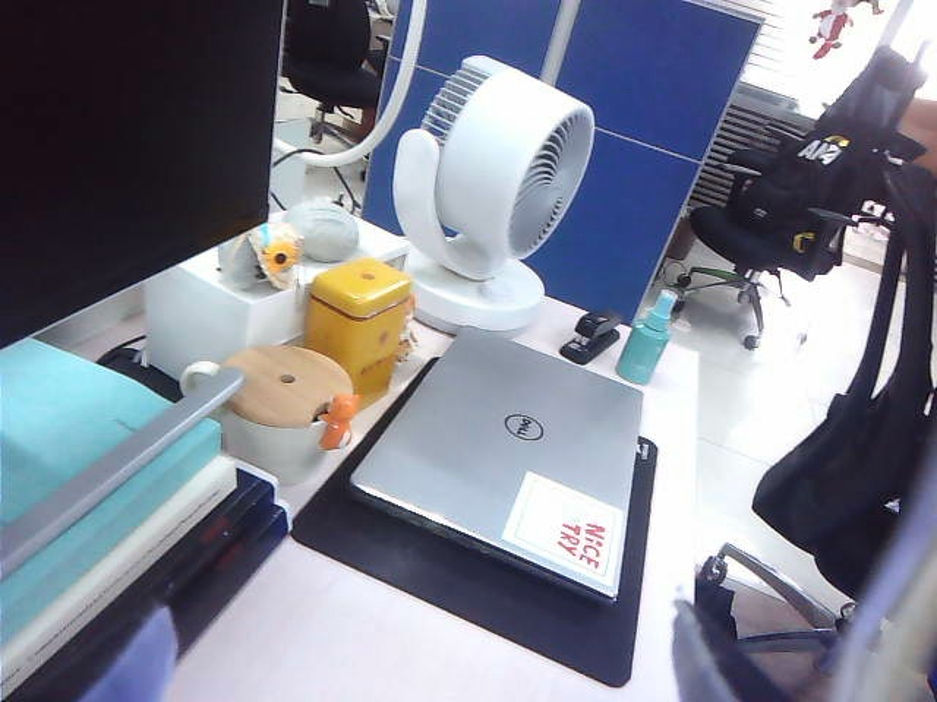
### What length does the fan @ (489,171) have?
12 inches

